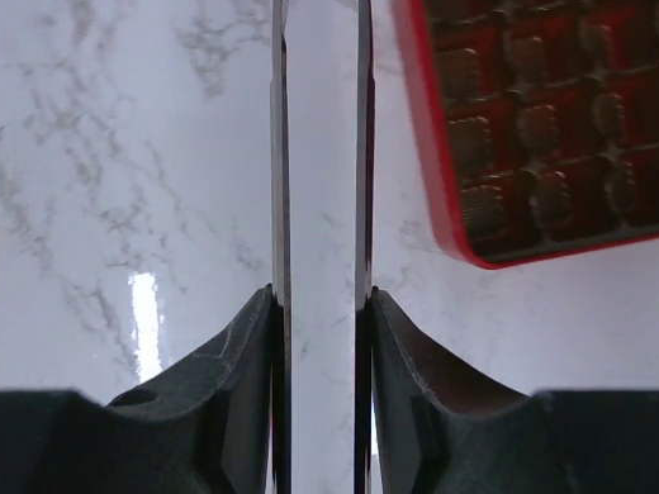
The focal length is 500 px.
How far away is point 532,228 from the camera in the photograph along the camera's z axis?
0.896 ft

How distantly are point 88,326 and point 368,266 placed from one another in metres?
0.182

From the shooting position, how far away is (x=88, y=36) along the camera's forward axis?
30.2cm

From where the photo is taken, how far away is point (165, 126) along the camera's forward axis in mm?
307

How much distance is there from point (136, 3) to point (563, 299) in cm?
32.9

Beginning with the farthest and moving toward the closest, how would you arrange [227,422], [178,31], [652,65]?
[178,31] > [652,65] > [227,422]

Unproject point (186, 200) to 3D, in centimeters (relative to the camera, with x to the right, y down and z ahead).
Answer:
(-9.0, -2.9, 31.0)

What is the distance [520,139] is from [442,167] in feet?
0.213

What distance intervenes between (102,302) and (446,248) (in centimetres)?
21.9

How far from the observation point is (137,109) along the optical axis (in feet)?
1.003

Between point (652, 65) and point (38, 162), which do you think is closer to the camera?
point (652, 65)

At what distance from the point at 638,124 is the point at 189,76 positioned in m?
0.276

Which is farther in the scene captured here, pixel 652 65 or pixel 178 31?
pixel 178 31

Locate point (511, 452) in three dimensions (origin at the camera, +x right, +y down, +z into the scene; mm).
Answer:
(15, 17, 41)

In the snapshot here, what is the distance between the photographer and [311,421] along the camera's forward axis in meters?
0.322

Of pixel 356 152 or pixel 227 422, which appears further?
pixel 356 152

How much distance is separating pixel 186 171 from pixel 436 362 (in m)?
0.254

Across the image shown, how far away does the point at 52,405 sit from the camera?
0.111ft

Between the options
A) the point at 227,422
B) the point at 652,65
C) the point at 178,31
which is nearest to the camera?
the point at 227,422

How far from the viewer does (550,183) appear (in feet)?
1.002

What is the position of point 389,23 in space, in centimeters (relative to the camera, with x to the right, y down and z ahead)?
(3.8, -14.0, 30.4)

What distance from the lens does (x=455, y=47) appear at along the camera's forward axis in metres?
0.281

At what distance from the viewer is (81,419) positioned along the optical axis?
1.42 inches
